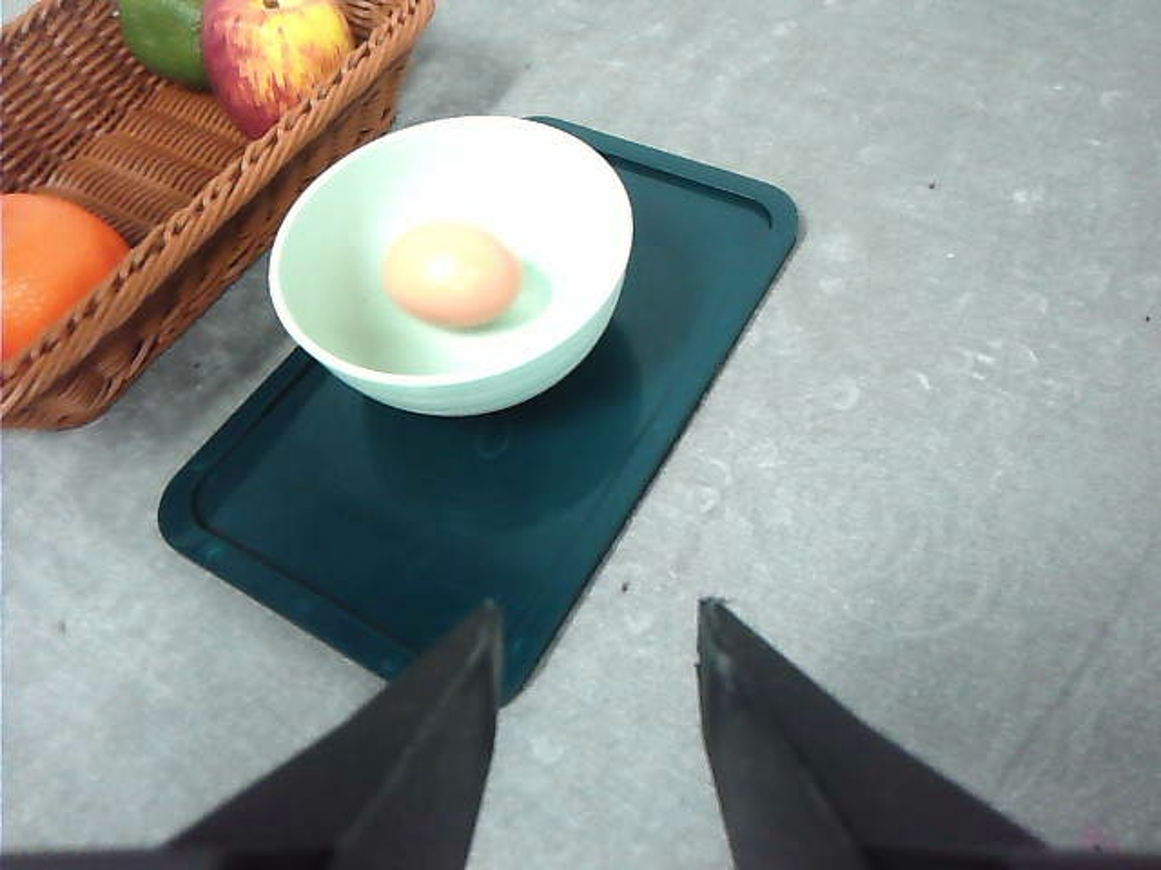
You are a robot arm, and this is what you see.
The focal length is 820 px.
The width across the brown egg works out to 53 mm.
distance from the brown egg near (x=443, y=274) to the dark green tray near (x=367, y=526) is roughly 100 mm
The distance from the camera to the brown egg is 317 mm.
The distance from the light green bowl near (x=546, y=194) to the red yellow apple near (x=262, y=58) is 143 mm.
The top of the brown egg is 43 mm above the table.
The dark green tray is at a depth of 304 mm.
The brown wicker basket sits 320 mm from the camera.
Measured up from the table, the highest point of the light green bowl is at 64 mm.
